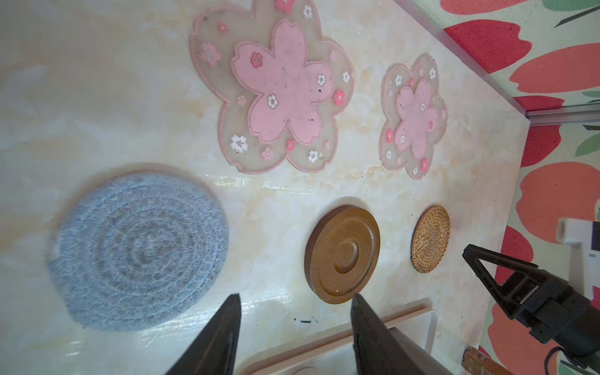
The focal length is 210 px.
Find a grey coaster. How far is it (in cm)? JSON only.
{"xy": [142, 242], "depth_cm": 14.7}
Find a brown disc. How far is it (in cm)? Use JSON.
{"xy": [342, 246], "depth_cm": 24.7}
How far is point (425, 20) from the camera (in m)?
0.296
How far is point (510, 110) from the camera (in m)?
0.448
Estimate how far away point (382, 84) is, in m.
0.249
